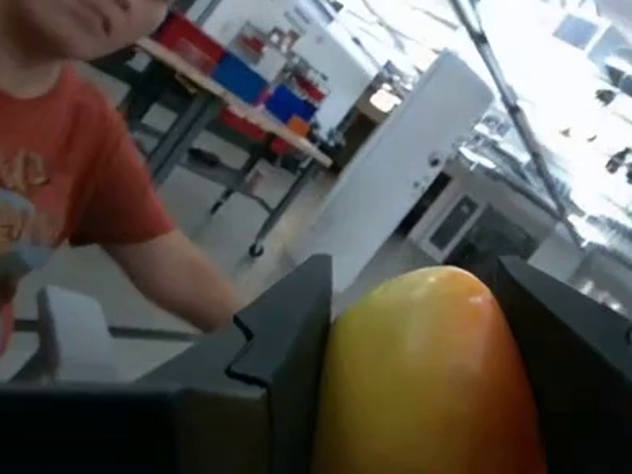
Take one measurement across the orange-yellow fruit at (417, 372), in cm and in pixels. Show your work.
True span: about 3.2 cm
Endpoints: (323, 372), (525, 372)
Span in pixels = 525 - 323 = 202 px
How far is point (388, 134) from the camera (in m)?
4.61
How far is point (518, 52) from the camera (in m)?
4.55
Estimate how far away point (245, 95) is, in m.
3.21
